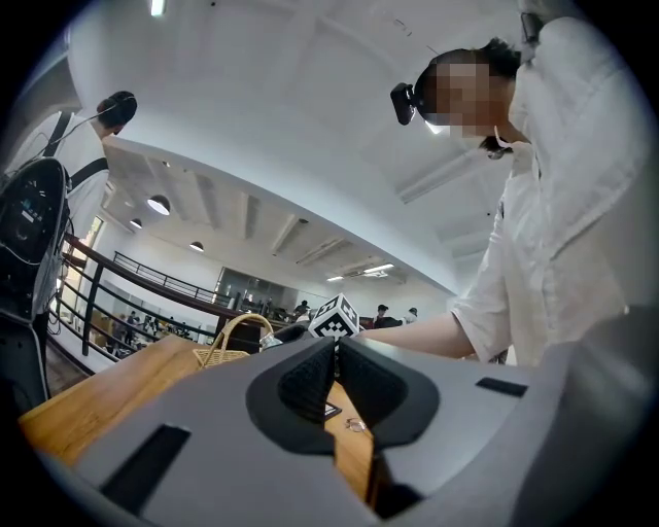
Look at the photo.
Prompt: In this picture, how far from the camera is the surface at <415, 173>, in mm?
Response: 2304 millimeters.

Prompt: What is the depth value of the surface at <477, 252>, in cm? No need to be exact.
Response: 326 centimeters.

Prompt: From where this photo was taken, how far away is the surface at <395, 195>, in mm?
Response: 2659 millimeters.

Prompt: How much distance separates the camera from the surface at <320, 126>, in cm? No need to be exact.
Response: 196 centimeters.

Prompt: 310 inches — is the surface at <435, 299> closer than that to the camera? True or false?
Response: True.

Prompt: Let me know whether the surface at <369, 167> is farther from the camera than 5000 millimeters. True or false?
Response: False.

